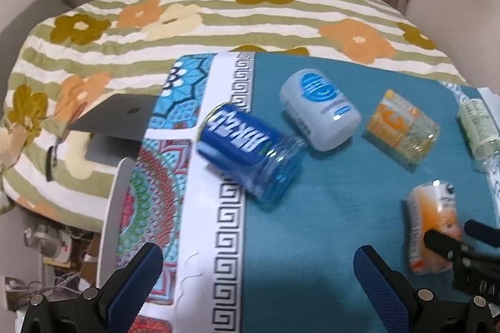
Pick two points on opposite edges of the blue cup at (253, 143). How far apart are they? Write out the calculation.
True size ≈ 5.8 cm
Edge pixels: (229, 178), (268, 124)
Size in pixels = √((268 - 229)² + (178 - 124)²) = 67 px
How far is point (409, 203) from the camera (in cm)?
19.9
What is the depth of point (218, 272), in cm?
19.7
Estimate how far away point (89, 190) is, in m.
0.456
